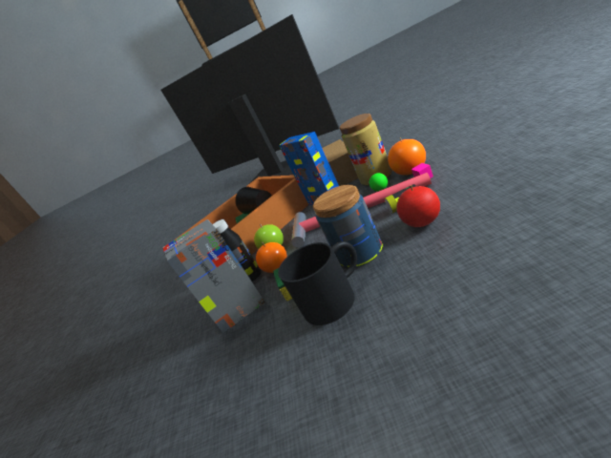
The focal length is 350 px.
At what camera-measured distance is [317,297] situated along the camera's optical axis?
0.49m

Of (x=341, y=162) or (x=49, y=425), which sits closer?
(x=49, y=425)

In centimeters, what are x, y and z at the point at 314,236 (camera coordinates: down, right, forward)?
(1.5, 1.9, 74.9)

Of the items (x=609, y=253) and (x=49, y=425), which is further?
(x=49, y=425)

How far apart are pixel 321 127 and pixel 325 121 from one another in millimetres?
23

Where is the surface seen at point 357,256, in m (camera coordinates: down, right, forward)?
(0.044, 0.084, 0.576)

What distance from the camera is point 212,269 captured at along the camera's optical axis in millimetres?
568

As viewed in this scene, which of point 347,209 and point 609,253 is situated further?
point 347,209

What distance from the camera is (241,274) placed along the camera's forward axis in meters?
0.59

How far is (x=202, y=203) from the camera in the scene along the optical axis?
1.35 m

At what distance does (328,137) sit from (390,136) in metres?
0.34

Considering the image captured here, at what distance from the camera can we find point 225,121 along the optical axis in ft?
3.90

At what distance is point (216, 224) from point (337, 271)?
28.2 cm

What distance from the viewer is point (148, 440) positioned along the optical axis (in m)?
0.48

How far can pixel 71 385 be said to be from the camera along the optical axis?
0.68 meters

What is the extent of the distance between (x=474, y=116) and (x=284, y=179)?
20.09 inches

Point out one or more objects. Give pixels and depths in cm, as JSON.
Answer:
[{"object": "box", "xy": [308, 165], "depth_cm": 80.3}, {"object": "cup", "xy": [250, 198], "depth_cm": 84.9}, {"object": "jar", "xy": [347, 224], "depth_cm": 54.8}]

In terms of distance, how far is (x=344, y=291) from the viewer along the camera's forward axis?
1.665ft
